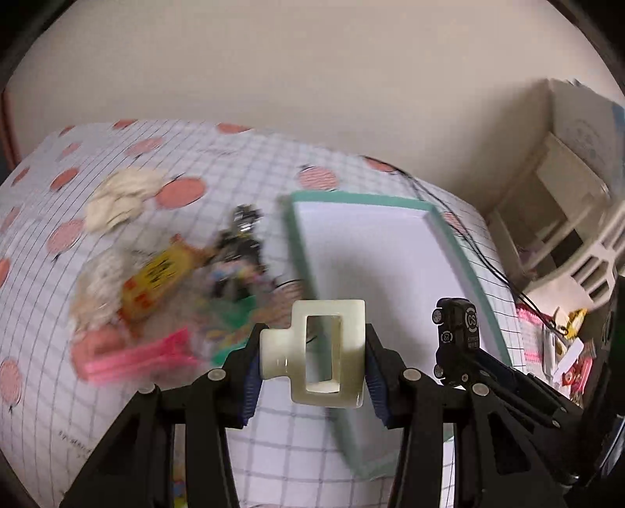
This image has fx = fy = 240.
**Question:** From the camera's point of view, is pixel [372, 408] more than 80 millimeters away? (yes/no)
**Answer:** yes

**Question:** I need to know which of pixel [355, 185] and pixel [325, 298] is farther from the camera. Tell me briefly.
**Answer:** Ranking pixel [355, 185] and pixel [325, 298] by depth, the farther comes out as pixel [355, 185].

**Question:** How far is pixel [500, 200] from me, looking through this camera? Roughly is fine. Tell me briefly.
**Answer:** Seen from the camera, pixel [500, 200] lies at a depth of 482 millimeters.

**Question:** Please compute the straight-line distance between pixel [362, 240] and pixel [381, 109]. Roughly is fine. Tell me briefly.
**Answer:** The real-world distance between pixel [362, 240] and pixel [381, 109] is approximately 295 millimeters.

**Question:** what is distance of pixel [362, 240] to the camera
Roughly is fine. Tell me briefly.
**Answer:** The range from the camera to pixel [362, 240] is 312 millimeters.

